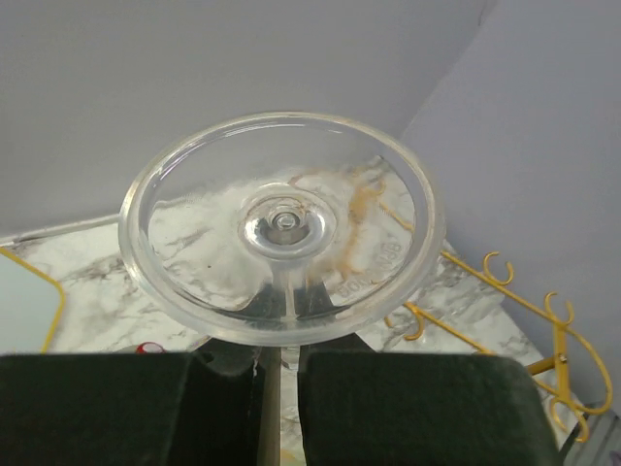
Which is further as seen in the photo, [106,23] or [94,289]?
[94,289]

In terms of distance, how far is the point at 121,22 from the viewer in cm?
39.9

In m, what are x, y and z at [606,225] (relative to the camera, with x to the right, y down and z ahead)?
(0.556, -0.023, 0.713)

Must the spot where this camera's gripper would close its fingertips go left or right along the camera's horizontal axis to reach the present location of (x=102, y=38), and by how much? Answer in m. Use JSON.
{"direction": "left", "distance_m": 0.219}

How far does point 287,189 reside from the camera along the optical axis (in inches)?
4.21

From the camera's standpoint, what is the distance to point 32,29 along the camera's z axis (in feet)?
1.185

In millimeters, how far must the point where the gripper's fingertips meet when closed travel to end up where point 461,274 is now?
819

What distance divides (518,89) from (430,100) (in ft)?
0.682

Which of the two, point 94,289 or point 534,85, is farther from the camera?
point 534,85

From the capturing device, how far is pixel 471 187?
0.905 meters

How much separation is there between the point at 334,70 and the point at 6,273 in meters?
0.551

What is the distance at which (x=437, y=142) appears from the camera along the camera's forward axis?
942mm

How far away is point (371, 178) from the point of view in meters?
0.106

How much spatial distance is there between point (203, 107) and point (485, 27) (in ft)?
2.026

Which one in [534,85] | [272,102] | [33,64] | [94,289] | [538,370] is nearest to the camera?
[538,370]

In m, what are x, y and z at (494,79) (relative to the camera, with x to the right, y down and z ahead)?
(0.383, -0.336, 0.798)

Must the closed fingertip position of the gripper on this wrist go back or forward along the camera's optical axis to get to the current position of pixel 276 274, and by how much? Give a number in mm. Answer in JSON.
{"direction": "back", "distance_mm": 56}

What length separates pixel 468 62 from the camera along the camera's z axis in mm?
830

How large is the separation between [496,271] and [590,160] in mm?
316

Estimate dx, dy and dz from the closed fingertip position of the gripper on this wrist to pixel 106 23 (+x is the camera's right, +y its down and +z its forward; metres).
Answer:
(-0.209, -0.241, 0.242)

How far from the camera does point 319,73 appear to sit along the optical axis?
2.083 feet

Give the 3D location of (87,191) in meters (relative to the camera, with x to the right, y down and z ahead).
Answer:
(-0.340, -0.069, 0.567)

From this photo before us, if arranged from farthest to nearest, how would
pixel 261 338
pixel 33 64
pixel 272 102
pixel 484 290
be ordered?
pixel 484 290 > pixel 272 102 > pixel 33 64 > pixel 261 338

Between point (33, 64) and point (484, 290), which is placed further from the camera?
point (484, 290)

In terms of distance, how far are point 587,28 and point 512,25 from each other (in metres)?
0.133

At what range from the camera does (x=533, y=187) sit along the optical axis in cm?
79.6

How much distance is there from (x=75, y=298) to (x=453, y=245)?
0.817 meters
